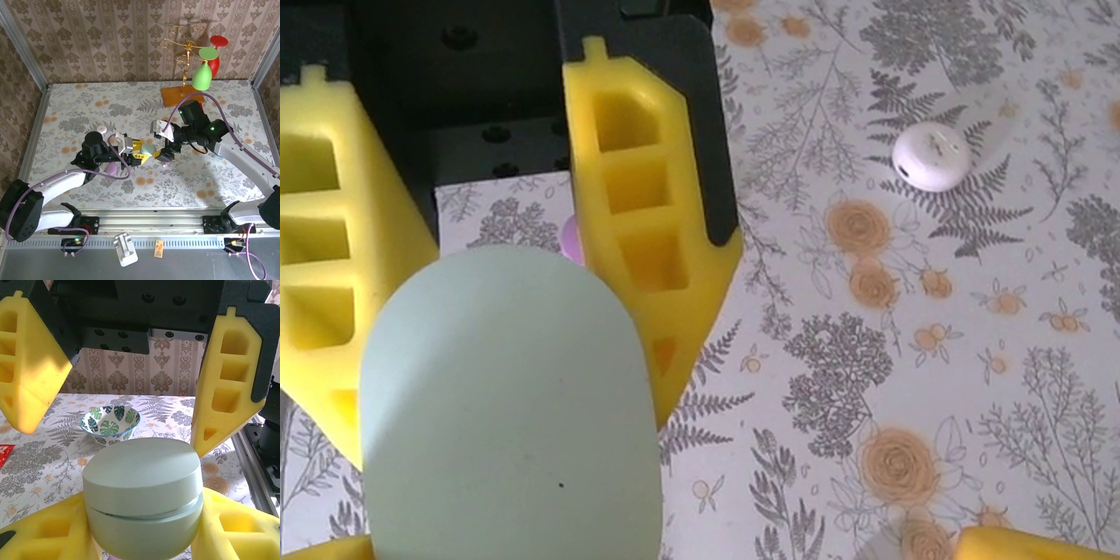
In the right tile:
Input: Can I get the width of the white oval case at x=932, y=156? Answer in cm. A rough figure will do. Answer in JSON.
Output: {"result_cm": 5}
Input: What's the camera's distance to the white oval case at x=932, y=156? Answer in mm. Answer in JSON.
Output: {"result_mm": 401}
